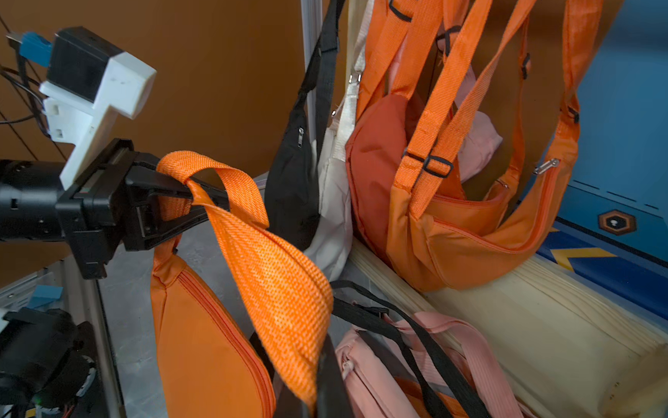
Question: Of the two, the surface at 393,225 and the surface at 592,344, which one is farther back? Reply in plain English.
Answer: The surface at 592,344 is the farther one.

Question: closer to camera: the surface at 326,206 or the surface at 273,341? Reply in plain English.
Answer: Going with the surface at 273,341.

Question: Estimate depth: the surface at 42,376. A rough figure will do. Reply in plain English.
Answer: Maybe 12 inches.

